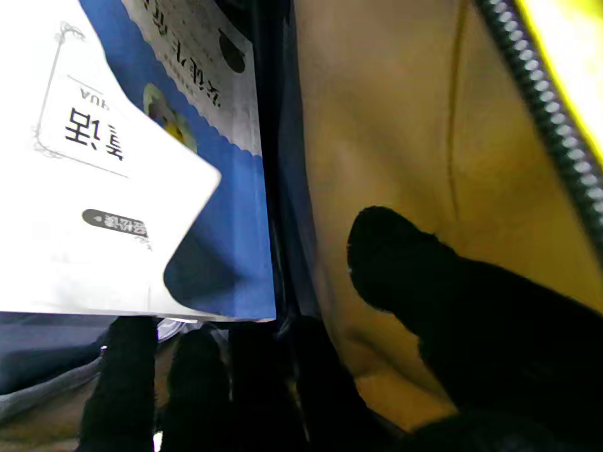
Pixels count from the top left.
- Give me the depth of the spot at pixel (26, 321). Use centimetres.
- approximately 15.4 cm
- Give me the depth of the spot at pixel (66, 343). Use centimetres.
- approximately 16.8 cm
- Give me the depth of the spot at pixel (22, 417). Use centimetres.
- approximately 15.1 cm
- Give me the depth of the spot at pixel (76, 380). Use centimetres.
- approximately 16.7 cm
- How long would a straight line from the spot at pixel (22, 417) to the spot at pixel (66, 343) be? Use centimetres.
- approximately 3.4 cm
